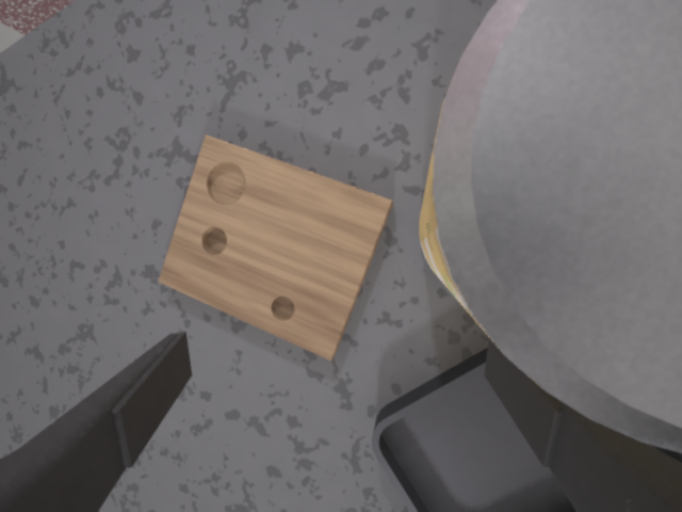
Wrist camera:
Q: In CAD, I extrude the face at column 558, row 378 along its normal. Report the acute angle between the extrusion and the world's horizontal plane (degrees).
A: 45°
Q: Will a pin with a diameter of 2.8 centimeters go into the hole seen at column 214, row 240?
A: no
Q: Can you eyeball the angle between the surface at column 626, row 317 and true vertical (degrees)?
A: 90°
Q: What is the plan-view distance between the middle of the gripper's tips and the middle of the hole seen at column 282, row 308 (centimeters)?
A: 3.7 centimeters
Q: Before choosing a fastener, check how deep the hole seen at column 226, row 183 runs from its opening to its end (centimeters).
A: 0.3 centimeters
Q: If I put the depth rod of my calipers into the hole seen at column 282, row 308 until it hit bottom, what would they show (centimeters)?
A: 0.3 centimeters
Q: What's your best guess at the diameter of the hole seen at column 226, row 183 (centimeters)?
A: 2.1 centimeters
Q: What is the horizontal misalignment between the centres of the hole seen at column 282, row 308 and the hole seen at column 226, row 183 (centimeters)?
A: 6.7 centimeters
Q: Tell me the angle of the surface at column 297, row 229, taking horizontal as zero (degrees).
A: 0°
